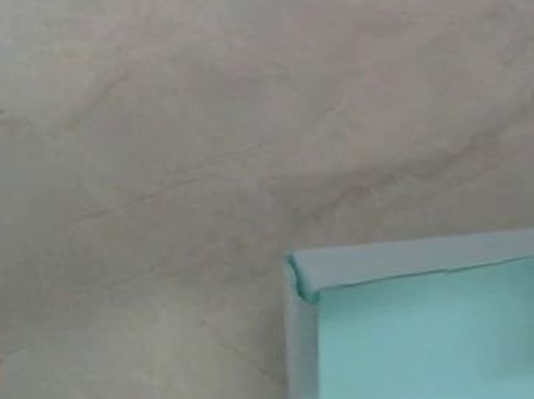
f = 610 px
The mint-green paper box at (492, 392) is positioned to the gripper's right.
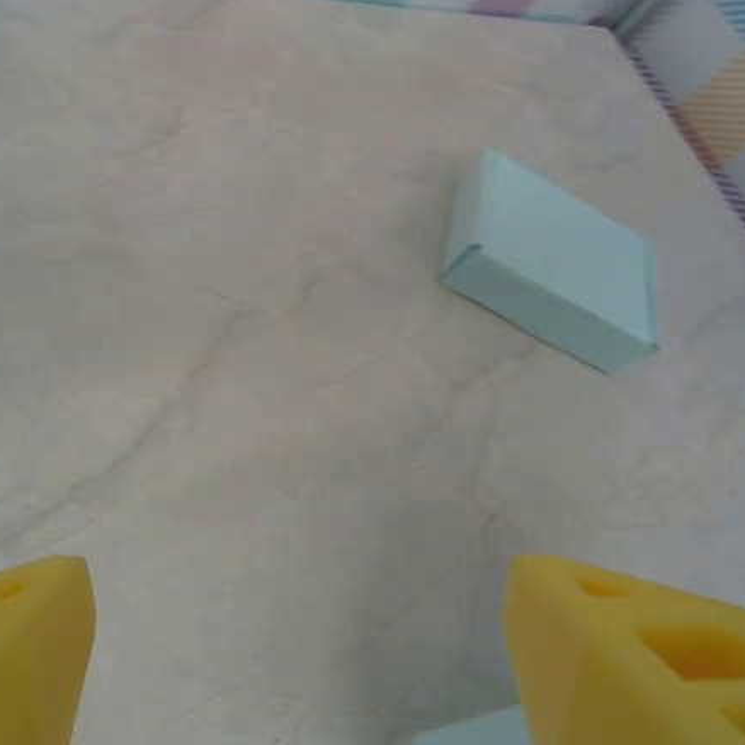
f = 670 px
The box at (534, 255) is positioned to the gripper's right.
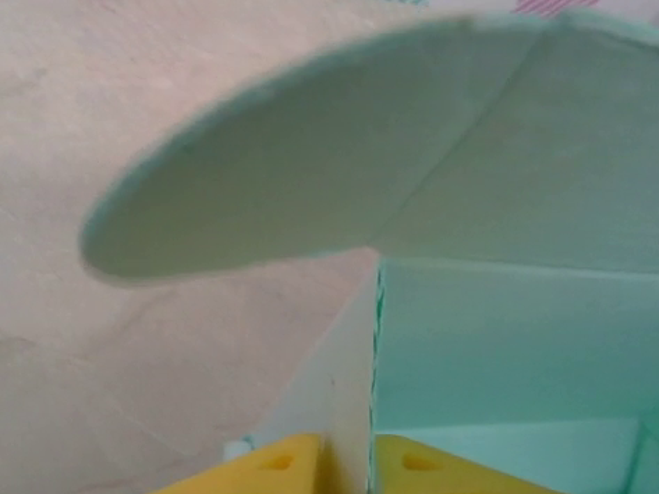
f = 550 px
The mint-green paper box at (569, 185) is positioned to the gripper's right.
